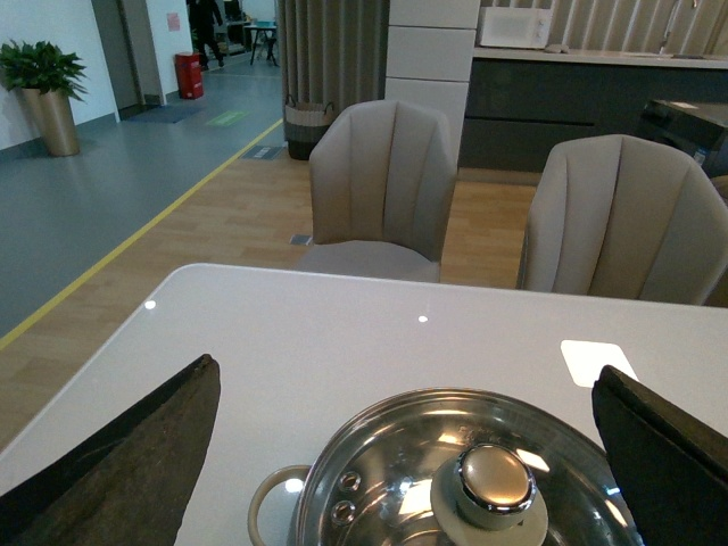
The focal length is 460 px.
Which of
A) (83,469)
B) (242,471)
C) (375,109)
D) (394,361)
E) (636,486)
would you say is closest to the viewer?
(83,469)

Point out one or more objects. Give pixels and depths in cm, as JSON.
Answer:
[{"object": "lid knob", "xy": [495, 479], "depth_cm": 26.5}]

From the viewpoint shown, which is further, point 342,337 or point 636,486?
point 342,337

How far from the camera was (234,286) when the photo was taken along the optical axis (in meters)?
0.797

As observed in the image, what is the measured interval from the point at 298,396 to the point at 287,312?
0.617ft

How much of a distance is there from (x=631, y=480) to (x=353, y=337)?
0.599m

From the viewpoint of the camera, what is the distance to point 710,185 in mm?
1014

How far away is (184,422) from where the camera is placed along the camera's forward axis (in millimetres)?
83

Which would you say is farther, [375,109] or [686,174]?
[375,109]

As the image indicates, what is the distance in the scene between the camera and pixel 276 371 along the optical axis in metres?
0.614

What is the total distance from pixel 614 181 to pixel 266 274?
0.868 m

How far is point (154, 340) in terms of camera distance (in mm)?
663

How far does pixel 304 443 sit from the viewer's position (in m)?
0.510

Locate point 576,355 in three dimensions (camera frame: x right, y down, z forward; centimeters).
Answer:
(31.0, 11.1, 65.4)

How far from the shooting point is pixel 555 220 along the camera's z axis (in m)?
1.096

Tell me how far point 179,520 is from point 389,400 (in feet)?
0.984

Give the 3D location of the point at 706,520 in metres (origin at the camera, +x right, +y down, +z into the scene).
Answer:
(0.055, 0.038, 0.072)

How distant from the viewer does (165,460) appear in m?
0.078
